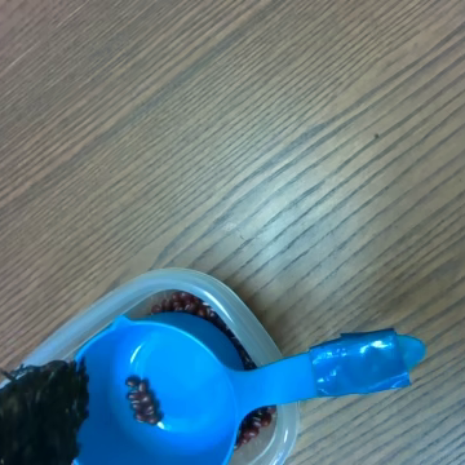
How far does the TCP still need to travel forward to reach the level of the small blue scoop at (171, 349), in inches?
4.5 inches.
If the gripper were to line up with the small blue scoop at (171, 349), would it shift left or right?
Left.
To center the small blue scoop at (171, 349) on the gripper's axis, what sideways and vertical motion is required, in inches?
Left: 2.7 inches; down: 3.4 inches.
